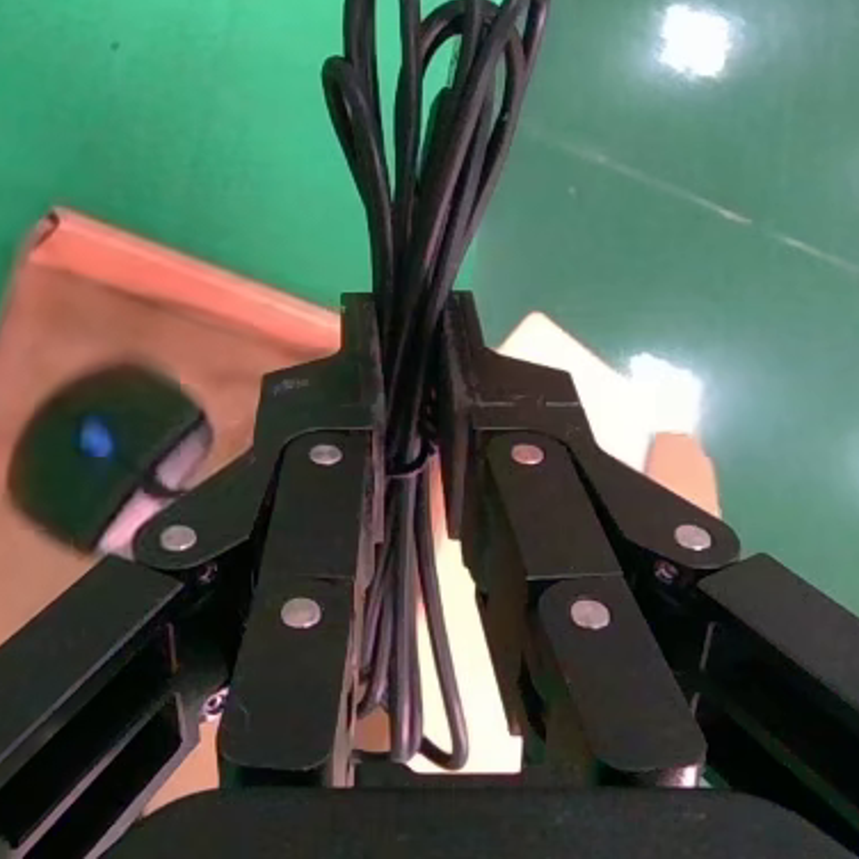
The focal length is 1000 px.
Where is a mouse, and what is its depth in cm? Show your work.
Position in the image: (113, 446)
Endpoints: (45, 528), (168, 378)
Size in pixels = √((168 − 45)² + (528 − 378)²) = 194 px
Actual size ≈ 7.1 cm
Depth = focal length × actual size ÷ size in pixels = 1000 × 7.1 ÷ 194 = 36.6 cm
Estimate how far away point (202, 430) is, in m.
0.382
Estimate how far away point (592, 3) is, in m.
0.581
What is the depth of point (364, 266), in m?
0.464
